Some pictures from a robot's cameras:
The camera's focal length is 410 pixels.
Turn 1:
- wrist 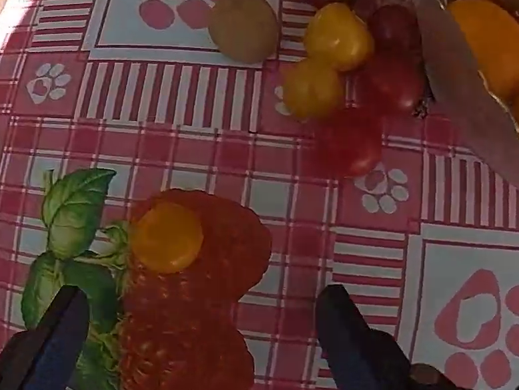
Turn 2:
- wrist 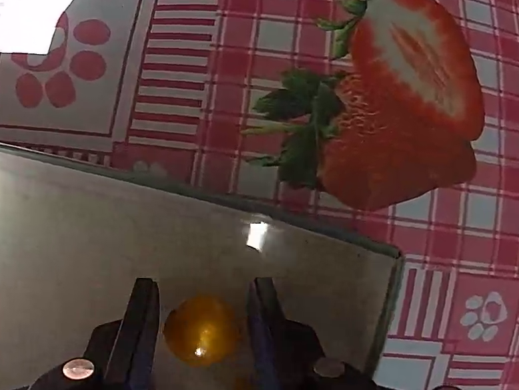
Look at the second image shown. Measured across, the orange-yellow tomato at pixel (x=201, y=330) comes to 2.2 cm.
